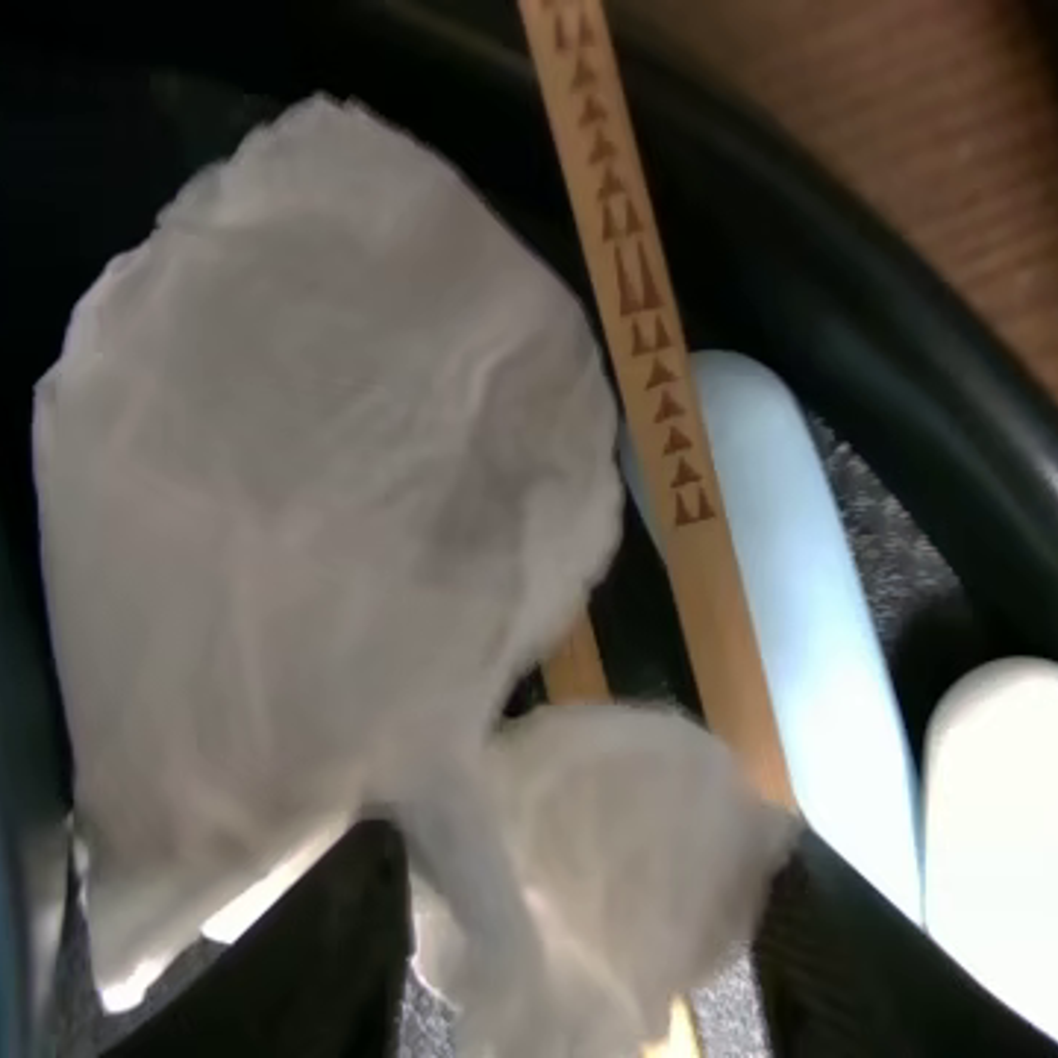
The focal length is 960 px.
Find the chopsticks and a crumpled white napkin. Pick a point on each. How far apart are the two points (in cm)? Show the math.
Chopsticks: pixel (645, 383), depth ≈ 9.5 cm
Crumpled white napkin: pixel (324, 504), depth ≈ 8.8 cm
Offset across the image ≈ 3.2 cm
Depth offset = 9.5 - 8.8 = 0.7 cm
Distance = √(offset across the image² + depth offset²) = √(3.2² + 0.7²) = 3.3 cm
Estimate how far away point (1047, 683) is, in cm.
10.8
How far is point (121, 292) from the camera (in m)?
0.088
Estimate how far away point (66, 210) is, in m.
0.113
